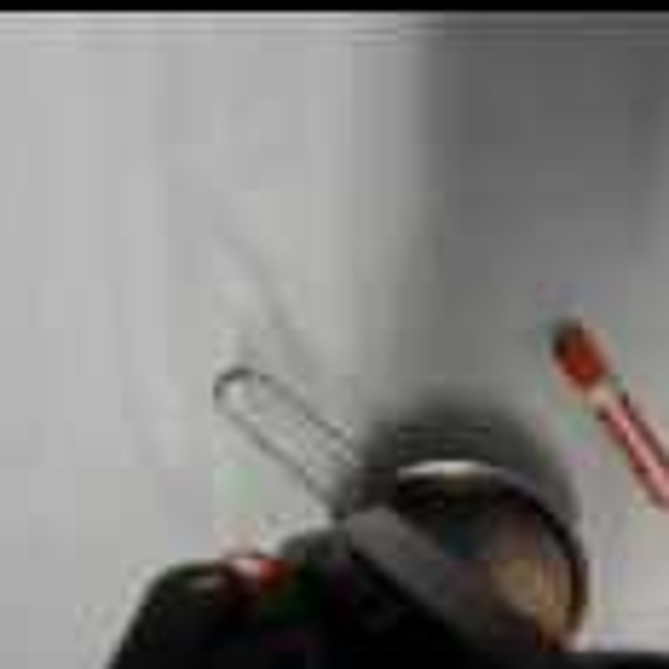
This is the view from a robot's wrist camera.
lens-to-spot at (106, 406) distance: 40 centimeters
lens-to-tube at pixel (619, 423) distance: 34 centimeters
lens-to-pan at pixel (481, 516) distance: 31 centimeters
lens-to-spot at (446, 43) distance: 33 centimeters
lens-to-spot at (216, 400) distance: 39 centimeters
